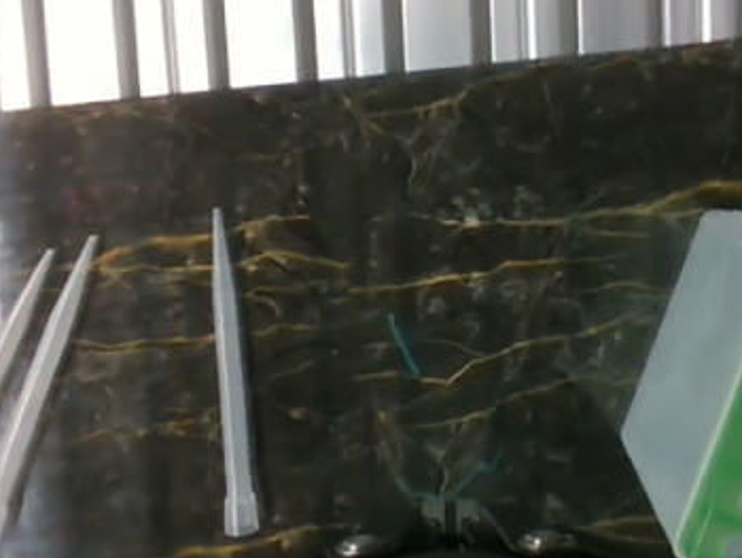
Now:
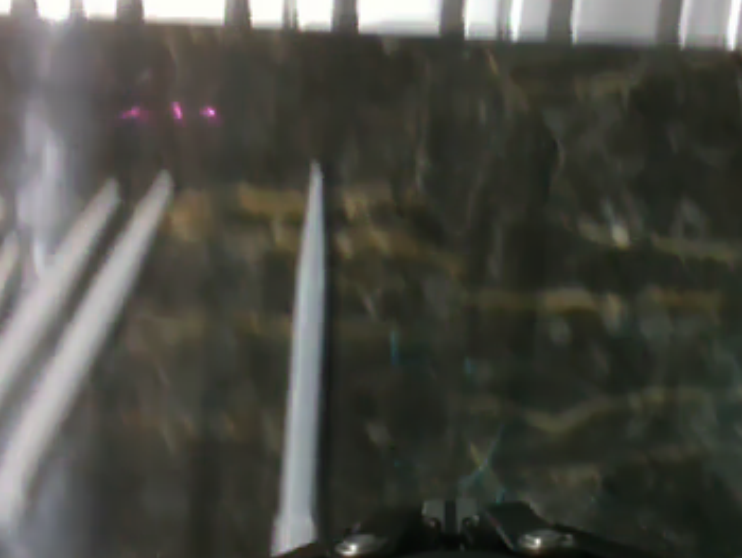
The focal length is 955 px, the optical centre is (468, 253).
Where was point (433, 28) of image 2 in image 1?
[292, 77]
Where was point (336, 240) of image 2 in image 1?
[240, 263]
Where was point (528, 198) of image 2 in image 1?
[392, 203]
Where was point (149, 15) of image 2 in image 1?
[57, 103]
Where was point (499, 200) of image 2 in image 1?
[368, 208]
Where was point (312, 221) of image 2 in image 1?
[218, 248]
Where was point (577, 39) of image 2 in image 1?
[409, 69]
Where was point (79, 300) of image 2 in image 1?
[33, 345]
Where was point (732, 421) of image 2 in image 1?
[586, 354]
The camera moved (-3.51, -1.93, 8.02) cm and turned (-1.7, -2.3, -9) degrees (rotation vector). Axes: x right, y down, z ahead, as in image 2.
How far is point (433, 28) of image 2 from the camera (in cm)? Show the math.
Match in image 1: (292, 77)
Lens distortion: small
Corrected for the turn = (292, 77) rotated by (1.7, 2.3, 9) degrees = (362, 26)
Disparity in x = 362 - 433 = -71 px
Pixels from centre = 362 - 468 = -106 px
Depth = (focal length × move right - pixels from centre × move ahead) / disparity = (955 × (-3.51) - (-106) × 8.02) / (-71) = (-3352.05 - (-850.12)) / (-71) = -2501.93 / (-71) = 35.2 cm
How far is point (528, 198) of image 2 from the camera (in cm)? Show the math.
Match in image 1: (392, 203)
Lens distortion: small
Corrected for the turn = (392, 203) rotated by (1.7, 2.3, 9) degrees = (441, 167)
Disparity in x = 441 - 528 = -87 px
Pixels from centre = 441 - 468 = -27 px
Depth = (focal length × move right - pixels from centre × move ahead) / disparity = (955 × (-3.51) - (-27) × 8.02) / (-87) = (-3352.05 - (-216.54)) / (-87) = -3135.51 / (-87) = 36.0 cm
